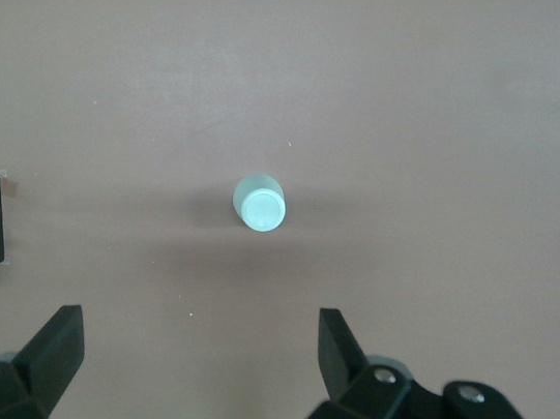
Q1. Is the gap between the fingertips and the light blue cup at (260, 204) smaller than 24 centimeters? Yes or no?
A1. no

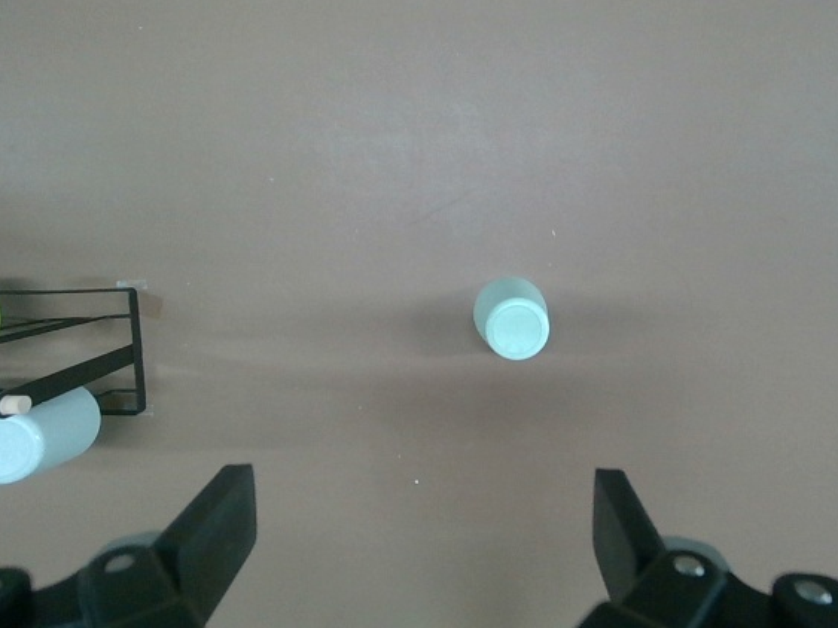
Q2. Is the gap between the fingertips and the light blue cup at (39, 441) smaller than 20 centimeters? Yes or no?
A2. no

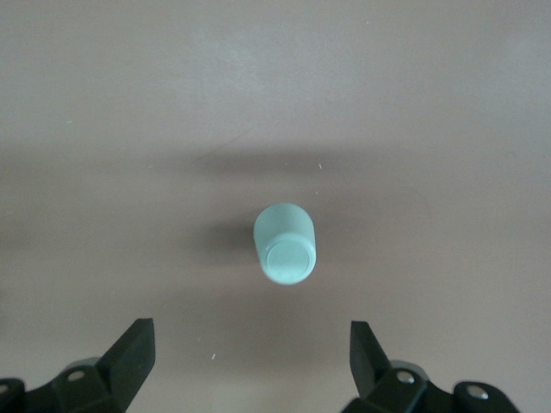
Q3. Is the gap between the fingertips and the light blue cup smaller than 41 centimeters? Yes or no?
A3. yes

